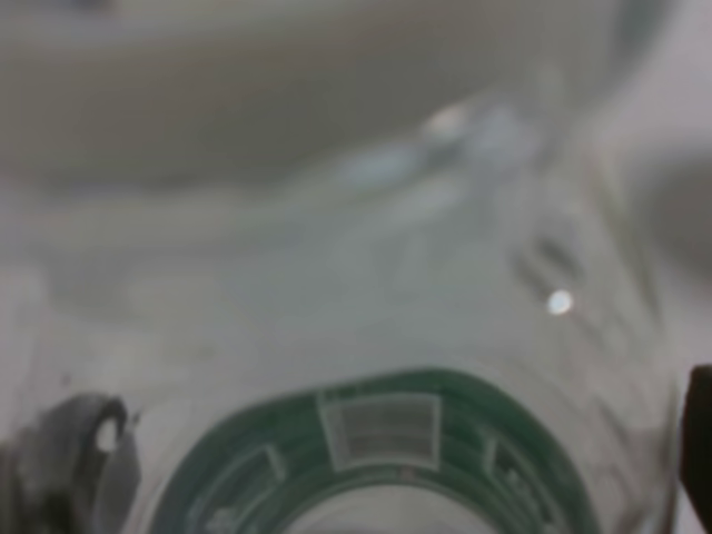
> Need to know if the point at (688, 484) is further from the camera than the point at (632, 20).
nope
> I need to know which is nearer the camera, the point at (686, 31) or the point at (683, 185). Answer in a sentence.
In this photo, of the point at (686, 31) and the point at (683, 185), the one closer to the camera is the point at (683, 185).
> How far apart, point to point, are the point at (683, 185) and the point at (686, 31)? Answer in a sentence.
The point at (686, 31) lies at a distance from the point at (683, 185) of about 11.4 centimeters.
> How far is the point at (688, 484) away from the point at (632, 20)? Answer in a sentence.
In the real scene, the point at (688, 484) and the point at (632, 20) are separated by 25.1 centimeters, point to point.
